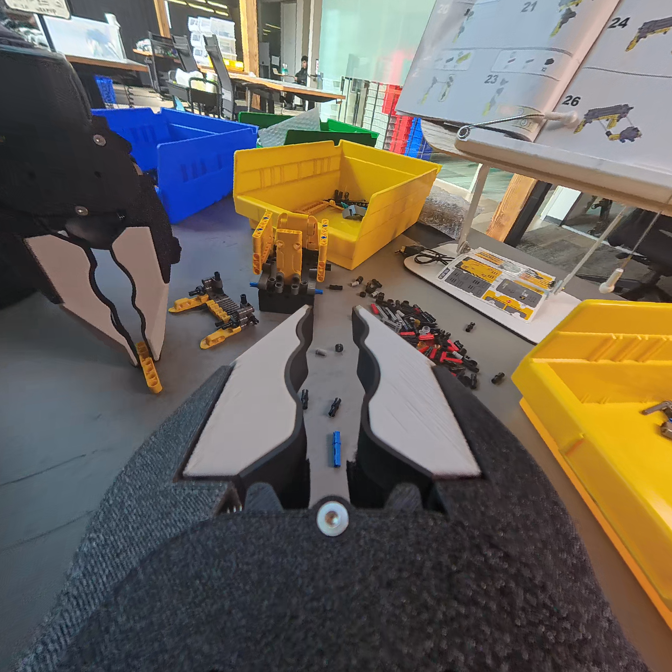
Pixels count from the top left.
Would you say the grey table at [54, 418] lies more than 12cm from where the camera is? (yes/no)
Yes.

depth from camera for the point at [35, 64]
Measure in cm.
9.8cm or so.

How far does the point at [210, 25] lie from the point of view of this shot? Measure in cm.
About 385.7cm from the camera.

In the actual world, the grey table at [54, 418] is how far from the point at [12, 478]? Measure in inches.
Roughly 1.5in in a straight line.

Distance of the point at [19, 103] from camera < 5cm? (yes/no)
No.

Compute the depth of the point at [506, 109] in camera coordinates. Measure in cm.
Close to 27.7cm.

